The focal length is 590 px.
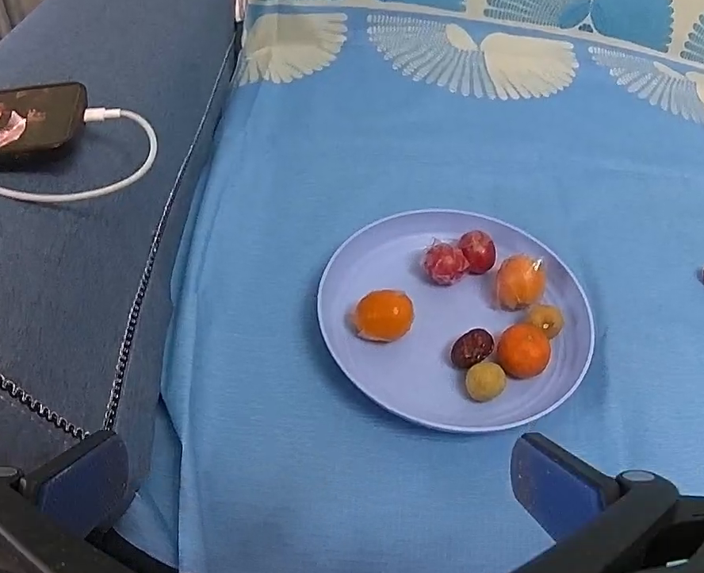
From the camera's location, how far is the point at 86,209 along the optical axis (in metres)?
0.314

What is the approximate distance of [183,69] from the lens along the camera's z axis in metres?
0.476

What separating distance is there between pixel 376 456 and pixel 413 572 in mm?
76

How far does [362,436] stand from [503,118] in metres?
0.393

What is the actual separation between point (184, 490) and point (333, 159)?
0.337m

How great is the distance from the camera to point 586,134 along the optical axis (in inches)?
23.01

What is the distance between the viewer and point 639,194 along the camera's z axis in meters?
0.523

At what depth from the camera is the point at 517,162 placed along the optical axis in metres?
0.550

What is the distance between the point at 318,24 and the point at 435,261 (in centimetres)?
40.6

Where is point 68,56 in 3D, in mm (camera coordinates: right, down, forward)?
(-208, -172, 378)

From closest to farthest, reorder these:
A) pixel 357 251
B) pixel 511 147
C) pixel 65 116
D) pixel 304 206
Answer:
1. pixel 65 116
2. pixel 357 251
3. pixel 304 206
4. pixel 511 147

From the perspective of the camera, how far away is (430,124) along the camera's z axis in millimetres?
586

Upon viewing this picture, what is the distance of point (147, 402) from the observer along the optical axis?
13.25 inches

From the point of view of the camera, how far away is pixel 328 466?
0.343m

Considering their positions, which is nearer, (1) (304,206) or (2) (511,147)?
(1) (304,206)

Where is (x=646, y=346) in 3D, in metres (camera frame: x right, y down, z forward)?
(0.223, 0.044, 0.405)

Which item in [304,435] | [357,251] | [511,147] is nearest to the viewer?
[304,435]

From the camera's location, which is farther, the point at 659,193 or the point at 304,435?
the point at 659,193

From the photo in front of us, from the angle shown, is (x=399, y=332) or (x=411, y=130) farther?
(x=411, y=130)

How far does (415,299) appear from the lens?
16.81 inches

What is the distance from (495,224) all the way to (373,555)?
26.8 cm

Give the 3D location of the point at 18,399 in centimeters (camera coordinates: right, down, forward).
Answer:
(-15.5, 5.3, 24.0)

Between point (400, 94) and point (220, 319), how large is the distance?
1.146ft
